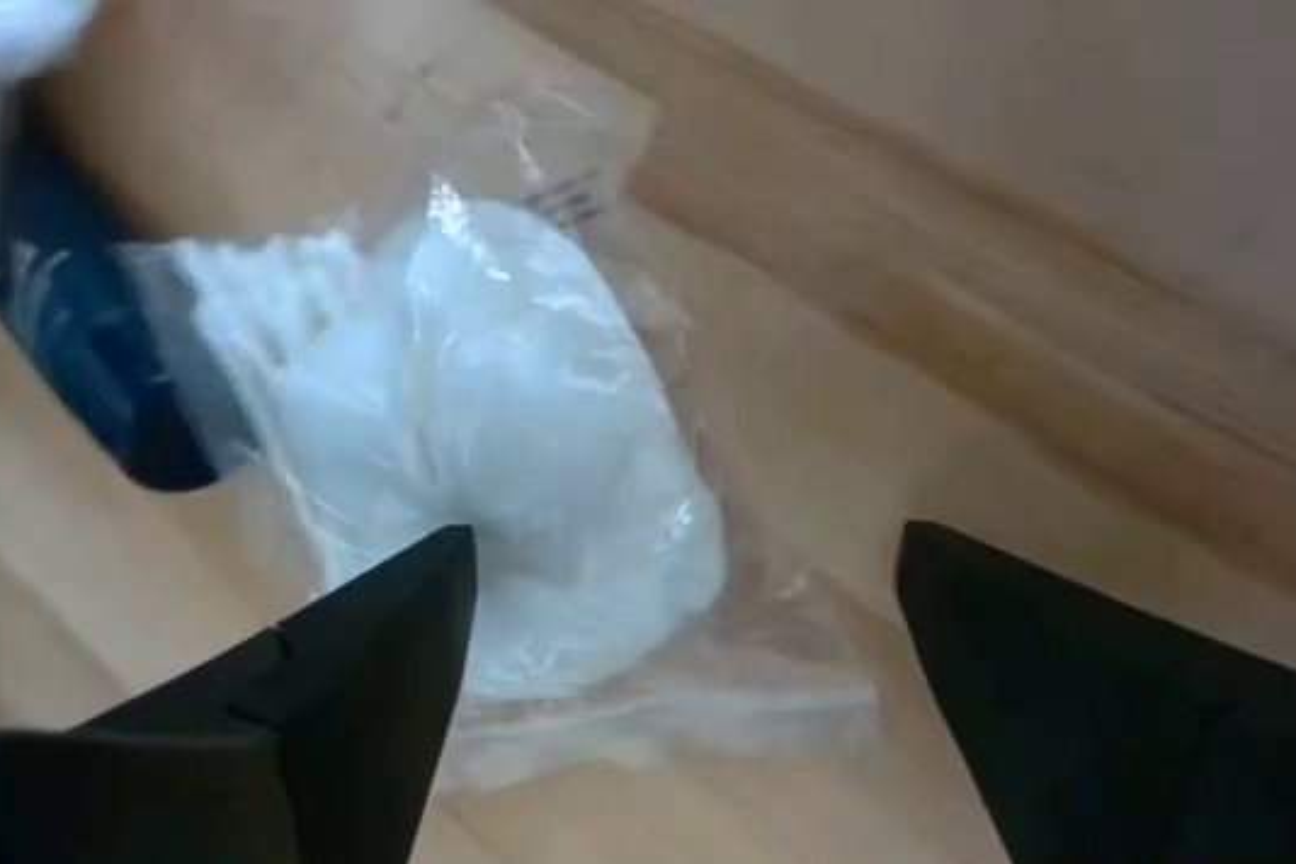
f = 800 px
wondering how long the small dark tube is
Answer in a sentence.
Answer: The longest side of the small dark tube is approximately 6.8 centimeters.
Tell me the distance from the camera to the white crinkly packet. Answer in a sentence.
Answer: The camera sees the white crinkly packet at a depth of 12.3 centimeters.
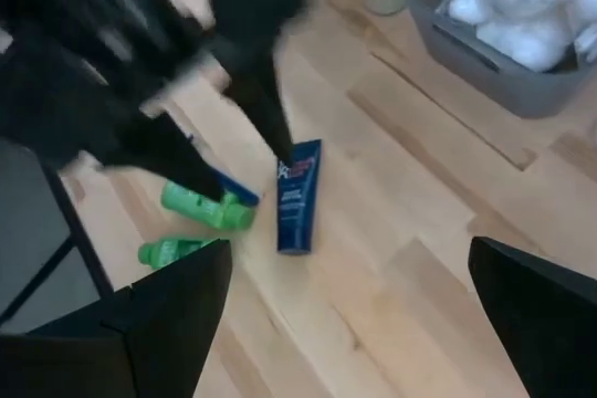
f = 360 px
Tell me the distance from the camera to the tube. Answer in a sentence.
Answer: The camera sees the tube at a depth of 30.4 centimeters.
